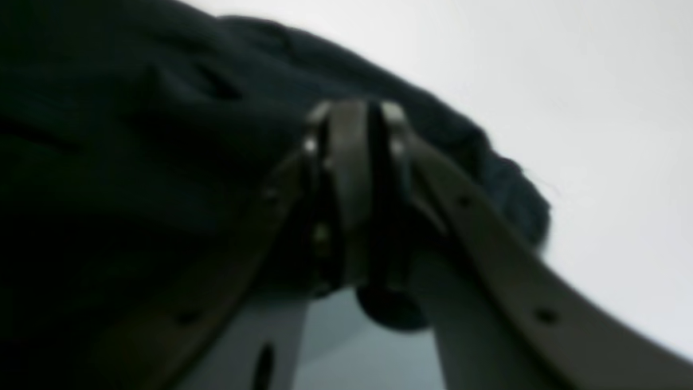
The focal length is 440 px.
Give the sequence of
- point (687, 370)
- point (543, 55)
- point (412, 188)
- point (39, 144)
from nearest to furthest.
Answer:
point (687, 370), point (412, 188), point (39, 144), point (543, 55)

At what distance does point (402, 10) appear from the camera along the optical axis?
209 mm

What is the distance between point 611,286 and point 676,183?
0.061 meters

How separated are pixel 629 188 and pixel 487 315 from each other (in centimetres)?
17.3

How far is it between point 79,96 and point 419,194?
134 mm

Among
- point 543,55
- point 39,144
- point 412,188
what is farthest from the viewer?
point 543,55

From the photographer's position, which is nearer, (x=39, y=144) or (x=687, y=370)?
(x=687, y=370)

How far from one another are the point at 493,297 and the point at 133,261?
12.7 centimetres

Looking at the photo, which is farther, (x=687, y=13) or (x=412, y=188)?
(x=687, y=13)

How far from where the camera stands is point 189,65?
0.545 ft

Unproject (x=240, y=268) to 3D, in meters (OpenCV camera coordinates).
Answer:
(-0.016, 0.011, 0.068)

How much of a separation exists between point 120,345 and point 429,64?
18.2cm

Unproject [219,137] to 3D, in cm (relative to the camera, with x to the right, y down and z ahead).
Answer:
(-4.3, -2.0, 15.1)

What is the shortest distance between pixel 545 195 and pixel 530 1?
101 mm

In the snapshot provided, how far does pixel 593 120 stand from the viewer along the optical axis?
0.659ft

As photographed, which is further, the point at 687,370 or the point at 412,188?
the point at 412,188

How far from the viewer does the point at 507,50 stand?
0.679 feet

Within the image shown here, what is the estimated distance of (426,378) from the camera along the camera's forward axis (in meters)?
0.170

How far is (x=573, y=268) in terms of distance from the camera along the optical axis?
0.607 ft

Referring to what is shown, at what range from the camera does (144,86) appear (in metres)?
0.159

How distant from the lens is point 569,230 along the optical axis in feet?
0.620

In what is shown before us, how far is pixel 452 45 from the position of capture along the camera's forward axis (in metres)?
0.206

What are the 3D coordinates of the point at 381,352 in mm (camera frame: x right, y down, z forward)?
(14, 60, 172)
